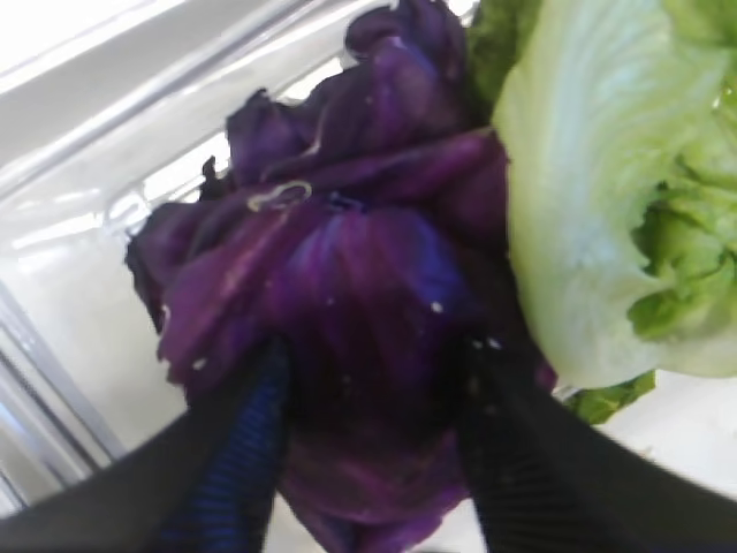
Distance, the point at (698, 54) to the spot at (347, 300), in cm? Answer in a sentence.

The point at (698, 54) and the spot at (347, 300) sit about 8.1 cm from each other.

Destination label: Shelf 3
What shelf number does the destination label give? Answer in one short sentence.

The label gives shelf number 3.

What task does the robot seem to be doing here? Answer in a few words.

Handling leafy vegetables

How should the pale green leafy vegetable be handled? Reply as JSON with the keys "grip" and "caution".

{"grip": "gentle", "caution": "avoid crushing or tearing the leaves"}

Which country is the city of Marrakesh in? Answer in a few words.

Morocco

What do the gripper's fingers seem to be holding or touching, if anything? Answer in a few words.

Purple cabbage

